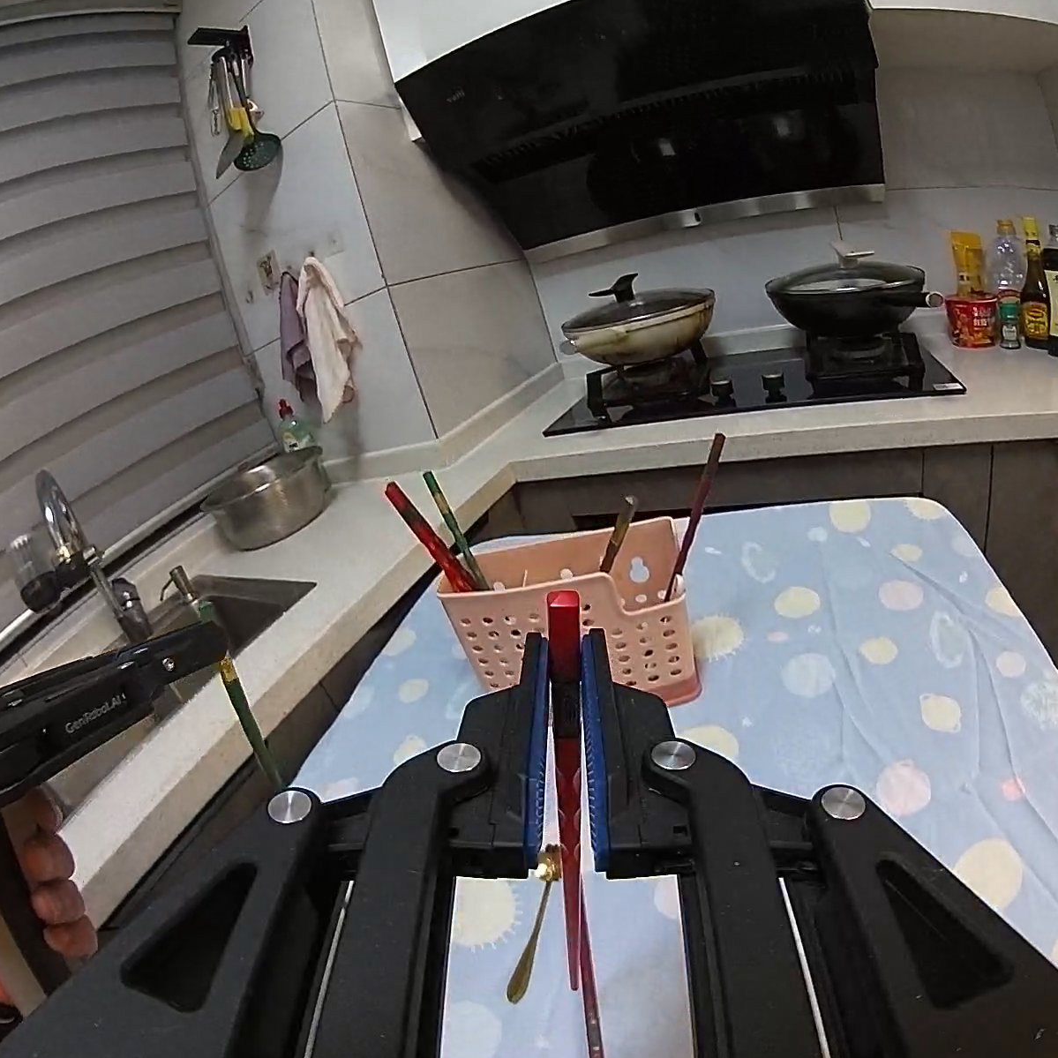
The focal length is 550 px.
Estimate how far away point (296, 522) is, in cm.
93.4
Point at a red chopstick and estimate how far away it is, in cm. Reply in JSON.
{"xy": [718, 442], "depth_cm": 40.2}
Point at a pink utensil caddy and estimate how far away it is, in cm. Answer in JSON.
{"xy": [649, 633], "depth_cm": 40.7}
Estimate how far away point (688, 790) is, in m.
0.067
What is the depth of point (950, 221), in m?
0.898
